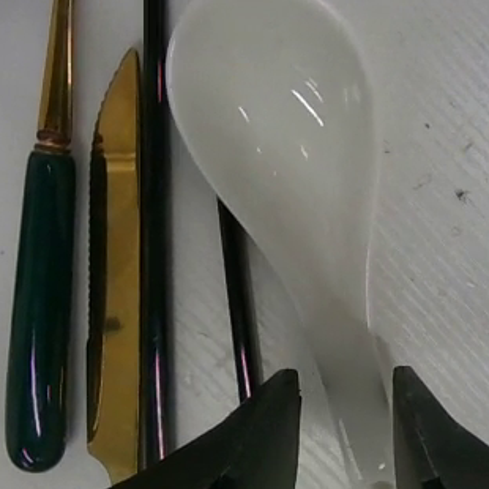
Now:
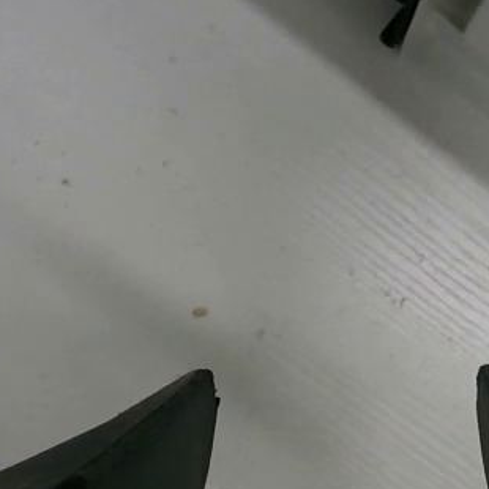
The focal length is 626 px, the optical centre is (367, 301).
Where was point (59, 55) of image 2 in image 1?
out of view
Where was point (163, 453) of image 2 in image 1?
on the gripper
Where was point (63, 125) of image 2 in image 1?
[478, 102]
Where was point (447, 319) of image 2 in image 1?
out of view
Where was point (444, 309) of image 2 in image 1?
out of view
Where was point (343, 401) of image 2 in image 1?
out of view
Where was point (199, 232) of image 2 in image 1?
out of view
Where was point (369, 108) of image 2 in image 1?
out of view
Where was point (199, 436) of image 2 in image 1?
on the gripper
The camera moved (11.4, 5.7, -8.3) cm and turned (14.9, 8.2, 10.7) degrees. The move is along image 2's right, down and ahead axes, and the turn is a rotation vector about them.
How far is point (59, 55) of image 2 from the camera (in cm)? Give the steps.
Same point in image 1: out of view, so can't triangulate
Depth ≈ 23.4 cm
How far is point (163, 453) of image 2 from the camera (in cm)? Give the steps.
Same point in image 1: it moves with the camera, so can't triangulate
Depth ≈ 11.1 cm
